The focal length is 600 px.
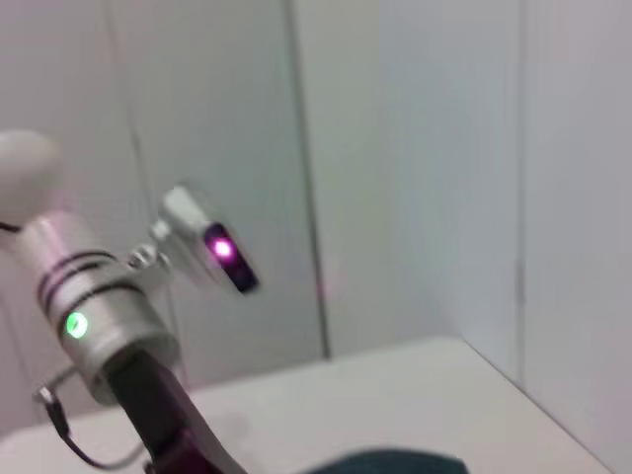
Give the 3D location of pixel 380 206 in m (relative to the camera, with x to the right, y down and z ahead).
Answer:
(0.093, -0.052, 0.956)

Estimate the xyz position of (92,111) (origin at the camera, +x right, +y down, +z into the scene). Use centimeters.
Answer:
(-44.9, -25.0, 117.6)

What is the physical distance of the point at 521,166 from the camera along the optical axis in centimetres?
58.8

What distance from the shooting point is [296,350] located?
1.468 meters

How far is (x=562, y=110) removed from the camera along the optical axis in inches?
20.44

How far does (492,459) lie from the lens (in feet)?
1.956

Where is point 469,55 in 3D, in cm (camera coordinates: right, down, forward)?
(15.5, -19.4, 63.6)

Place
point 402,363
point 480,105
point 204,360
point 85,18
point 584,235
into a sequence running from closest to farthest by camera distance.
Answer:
1. point 584,235
2. point 480,105
3. point 402,363
4. point 85,18
5. point 204,360

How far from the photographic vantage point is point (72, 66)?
1.146 m

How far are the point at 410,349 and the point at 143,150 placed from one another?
0.719m

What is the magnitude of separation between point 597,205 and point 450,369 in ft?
1.050

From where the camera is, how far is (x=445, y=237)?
30.13 inches

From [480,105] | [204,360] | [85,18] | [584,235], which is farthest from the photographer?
[204,360]

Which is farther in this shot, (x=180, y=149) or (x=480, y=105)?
(x=180, y=149)

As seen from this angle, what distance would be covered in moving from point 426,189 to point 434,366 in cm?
23.0

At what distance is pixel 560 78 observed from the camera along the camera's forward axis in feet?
1.688

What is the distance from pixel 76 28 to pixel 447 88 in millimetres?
777

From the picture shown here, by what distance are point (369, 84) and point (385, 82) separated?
0.183 feet

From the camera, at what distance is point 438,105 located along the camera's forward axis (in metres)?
0.715

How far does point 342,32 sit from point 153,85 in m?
0.430

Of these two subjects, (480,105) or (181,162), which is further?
(181,162)

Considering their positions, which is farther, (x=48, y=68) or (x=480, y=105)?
(x=48, y=68)

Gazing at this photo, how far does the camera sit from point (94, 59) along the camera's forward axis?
1.149m
